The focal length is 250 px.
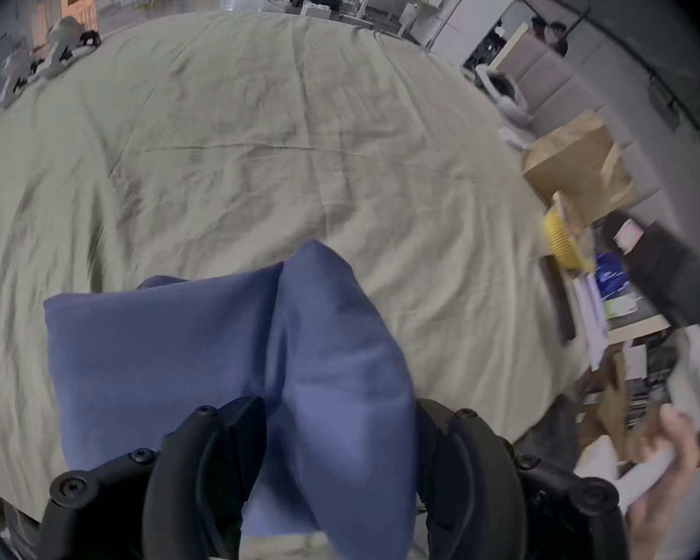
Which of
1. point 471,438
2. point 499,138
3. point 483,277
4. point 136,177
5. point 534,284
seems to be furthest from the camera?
point 499,138

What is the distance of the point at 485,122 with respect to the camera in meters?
0.520

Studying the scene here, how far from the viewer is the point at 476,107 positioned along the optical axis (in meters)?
0.547

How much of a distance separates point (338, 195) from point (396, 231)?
0.067 meters

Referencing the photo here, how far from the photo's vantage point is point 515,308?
11.58 inches

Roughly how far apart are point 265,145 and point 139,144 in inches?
5.39

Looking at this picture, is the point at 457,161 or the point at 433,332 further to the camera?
the point at 457,161

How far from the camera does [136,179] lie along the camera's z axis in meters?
0.160

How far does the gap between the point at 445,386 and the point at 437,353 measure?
0.106ft

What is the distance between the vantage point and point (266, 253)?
7.35 inches

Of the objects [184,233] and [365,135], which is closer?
[184,233]

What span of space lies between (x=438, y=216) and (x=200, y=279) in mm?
258

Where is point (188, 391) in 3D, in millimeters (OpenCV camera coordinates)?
(-97, 67, 120)

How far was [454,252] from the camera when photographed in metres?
0.273

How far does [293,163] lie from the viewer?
228 millimetres

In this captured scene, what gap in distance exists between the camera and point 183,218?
168 millimetres

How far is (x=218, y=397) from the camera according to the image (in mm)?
126

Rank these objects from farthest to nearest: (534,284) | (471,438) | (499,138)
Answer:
(499,138) → (534,284) → (471,438)

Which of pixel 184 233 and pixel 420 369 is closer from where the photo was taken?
pixel 184 233

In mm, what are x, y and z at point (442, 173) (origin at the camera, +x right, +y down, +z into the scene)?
(132, -152, 324)

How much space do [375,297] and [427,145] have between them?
10.71 inches

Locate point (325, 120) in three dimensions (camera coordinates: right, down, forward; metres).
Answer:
(-0.028, -0.199, 0.272)

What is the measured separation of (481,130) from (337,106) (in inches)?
15.41
